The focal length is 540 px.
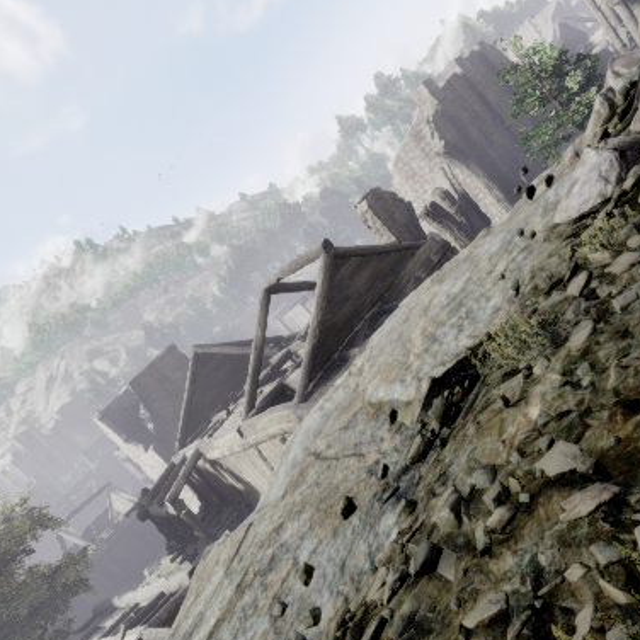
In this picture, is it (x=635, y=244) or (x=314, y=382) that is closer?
(x=635, y=244)

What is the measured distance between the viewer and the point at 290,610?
9.19 ft

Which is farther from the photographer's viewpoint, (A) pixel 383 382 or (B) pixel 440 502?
(A) pixel 383 382

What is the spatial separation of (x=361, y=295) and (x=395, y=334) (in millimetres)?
13194

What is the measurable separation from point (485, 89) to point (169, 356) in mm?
28649

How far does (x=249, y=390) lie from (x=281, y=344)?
11929 mm

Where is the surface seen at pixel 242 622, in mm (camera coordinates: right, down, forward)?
(-412, 1633, 3009)

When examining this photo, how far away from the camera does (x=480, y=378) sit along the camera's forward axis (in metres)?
3.12

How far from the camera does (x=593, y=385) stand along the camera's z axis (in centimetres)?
201

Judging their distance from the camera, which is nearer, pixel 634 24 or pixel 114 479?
pixel 634 24

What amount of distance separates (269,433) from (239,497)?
7.78m

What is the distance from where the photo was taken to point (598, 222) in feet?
9.73

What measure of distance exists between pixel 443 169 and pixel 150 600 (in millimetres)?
24987

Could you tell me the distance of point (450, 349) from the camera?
3.62m

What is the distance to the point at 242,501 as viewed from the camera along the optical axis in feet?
78.1

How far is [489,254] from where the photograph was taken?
450cm

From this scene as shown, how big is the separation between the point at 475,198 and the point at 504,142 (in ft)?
14.5

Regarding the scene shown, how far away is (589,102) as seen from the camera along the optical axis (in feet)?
71.0

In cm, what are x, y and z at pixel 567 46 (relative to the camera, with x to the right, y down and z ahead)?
(2339, -2576, 4961)

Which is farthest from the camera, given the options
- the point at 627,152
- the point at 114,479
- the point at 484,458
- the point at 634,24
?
the point at 114,479

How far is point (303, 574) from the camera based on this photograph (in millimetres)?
2280

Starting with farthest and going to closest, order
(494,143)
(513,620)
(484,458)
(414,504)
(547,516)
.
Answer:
(494,143)
(414,504)
(484,458)
(547,516)
(513,620)

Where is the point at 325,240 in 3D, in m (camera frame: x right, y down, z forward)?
(0.23, -2.54, 17.39)
